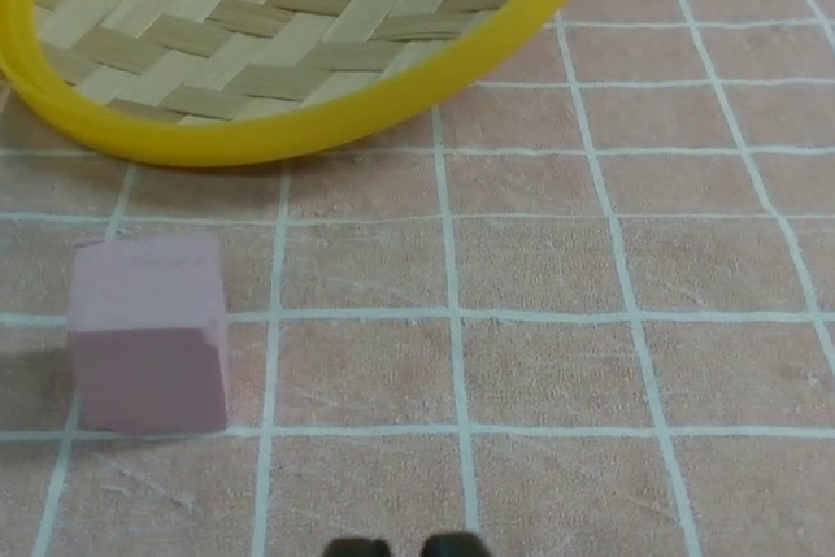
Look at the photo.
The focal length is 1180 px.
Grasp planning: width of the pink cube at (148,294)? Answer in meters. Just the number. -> 0.035
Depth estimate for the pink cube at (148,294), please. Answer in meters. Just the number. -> 0.272
